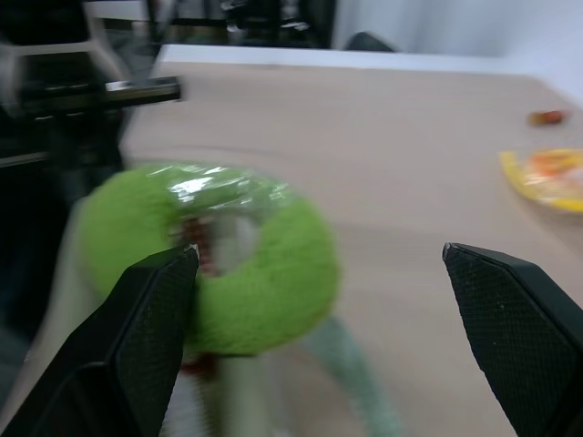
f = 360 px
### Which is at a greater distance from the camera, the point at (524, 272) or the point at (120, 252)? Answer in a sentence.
The point at (120, 252) is deeper.

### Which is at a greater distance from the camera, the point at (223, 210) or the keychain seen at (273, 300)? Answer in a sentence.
The point at (223, 210) is deeper.

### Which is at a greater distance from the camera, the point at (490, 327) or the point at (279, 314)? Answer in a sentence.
The point at (279, 314) is deeper.

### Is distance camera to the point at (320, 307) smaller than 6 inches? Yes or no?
Yes.

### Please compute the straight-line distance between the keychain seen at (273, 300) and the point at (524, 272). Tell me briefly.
Looks like 2.4 inches.

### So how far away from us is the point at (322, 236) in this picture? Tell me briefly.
Estimated at 4.2 inches.

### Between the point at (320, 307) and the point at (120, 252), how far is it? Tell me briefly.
About 2.4 inches apart.

